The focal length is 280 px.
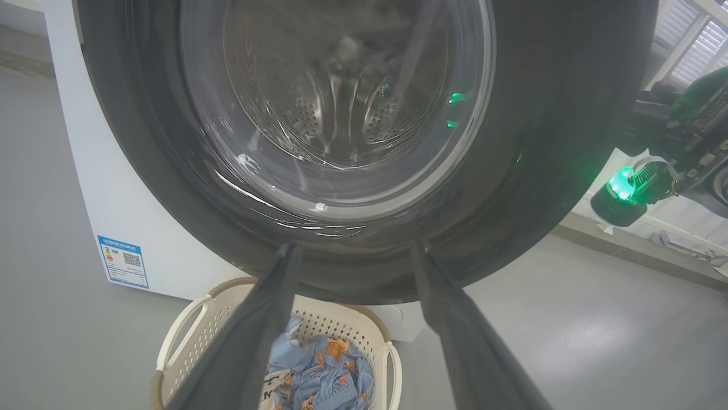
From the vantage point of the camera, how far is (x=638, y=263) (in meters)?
1.489

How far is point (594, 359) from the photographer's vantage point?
78.2 cm

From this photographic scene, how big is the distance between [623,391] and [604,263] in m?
0.827

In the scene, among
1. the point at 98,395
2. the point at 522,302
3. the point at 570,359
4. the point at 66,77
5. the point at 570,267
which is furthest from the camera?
the point at 570,267

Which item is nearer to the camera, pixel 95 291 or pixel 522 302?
pixel 95 291

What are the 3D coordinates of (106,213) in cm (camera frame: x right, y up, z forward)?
(-38.0, 0.9, 39.7)

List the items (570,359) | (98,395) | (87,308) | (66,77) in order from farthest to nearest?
1. (570,359)
2. (87,308)
3. (98,395)
4. (66,77)

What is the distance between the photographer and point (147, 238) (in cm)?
42.4

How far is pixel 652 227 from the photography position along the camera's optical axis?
153.9cm

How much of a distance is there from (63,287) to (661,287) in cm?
222.4

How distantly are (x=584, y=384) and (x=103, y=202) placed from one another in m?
1.087

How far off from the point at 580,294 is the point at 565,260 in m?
0.225

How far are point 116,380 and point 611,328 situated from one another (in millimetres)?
1345

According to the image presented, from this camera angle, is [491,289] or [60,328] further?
[491,289]

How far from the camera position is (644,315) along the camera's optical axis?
3.559ft

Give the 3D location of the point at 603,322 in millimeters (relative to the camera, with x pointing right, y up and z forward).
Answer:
(828, -358, 943)

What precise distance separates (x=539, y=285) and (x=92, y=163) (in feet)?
3.993

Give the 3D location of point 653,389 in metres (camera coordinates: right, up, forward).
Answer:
(0.845, -0.496, 0.765)

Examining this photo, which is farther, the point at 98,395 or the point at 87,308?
the point at 87,308

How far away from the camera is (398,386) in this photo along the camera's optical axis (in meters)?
0.376

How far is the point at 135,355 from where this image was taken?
43.4 cm

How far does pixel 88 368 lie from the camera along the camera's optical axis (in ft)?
1.306

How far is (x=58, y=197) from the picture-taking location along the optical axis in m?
0.615
